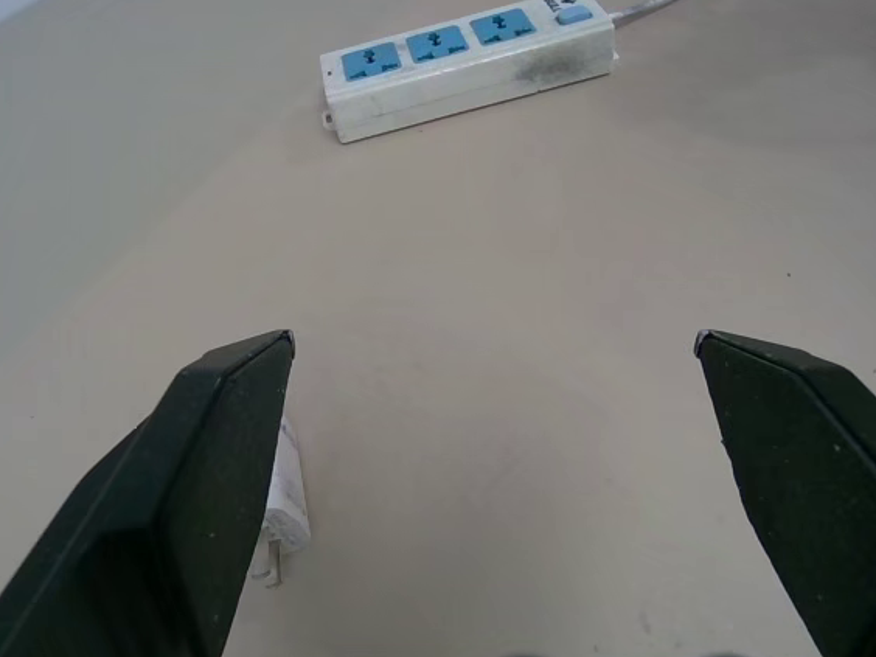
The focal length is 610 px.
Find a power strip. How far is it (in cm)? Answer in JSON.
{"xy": [530, 47], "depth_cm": 34.6}
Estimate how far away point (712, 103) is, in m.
0.328
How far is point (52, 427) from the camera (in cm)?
26.9
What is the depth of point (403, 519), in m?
0.221
